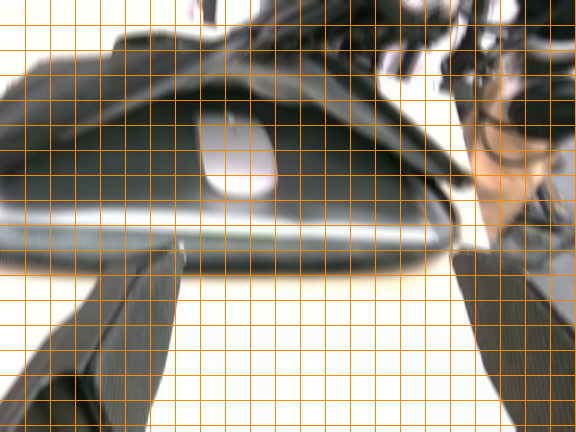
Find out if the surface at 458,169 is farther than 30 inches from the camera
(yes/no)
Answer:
No
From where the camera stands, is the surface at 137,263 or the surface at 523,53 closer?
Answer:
The surface at 137,263
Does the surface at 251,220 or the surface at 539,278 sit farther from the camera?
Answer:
The surface at 251,220
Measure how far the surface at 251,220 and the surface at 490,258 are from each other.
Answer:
6.5 inches
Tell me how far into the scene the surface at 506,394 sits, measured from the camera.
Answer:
3.1 inches
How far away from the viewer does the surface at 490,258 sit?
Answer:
3.5 inches
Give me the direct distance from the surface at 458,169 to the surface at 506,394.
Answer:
8.7 inches
